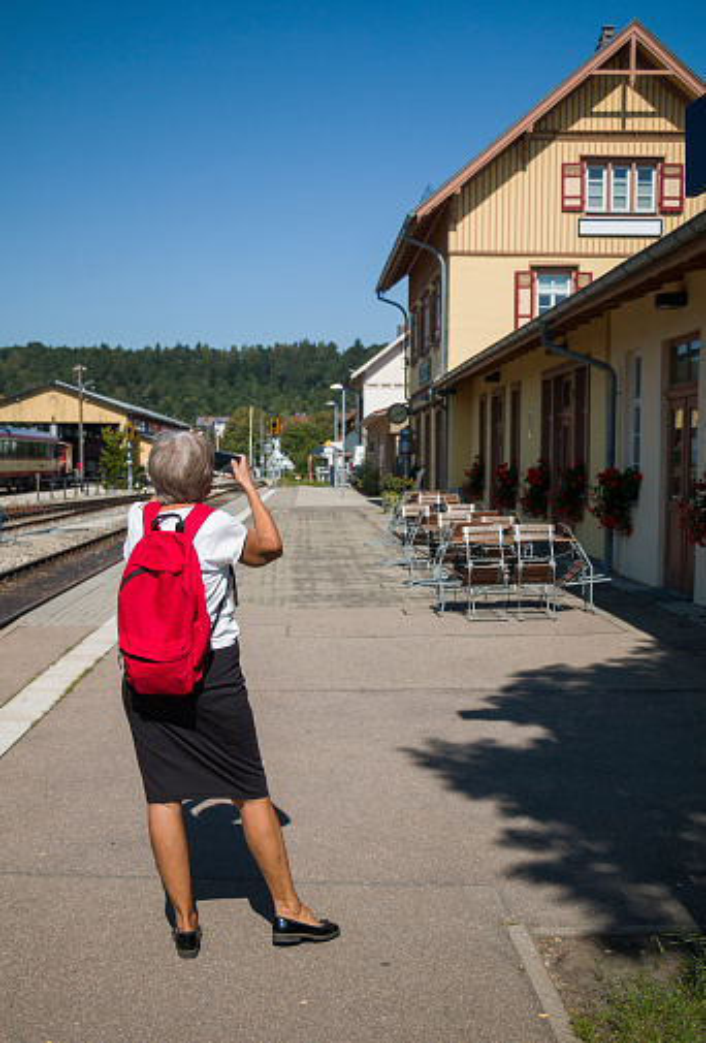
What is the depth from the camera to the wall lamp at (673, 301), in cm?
1120.3
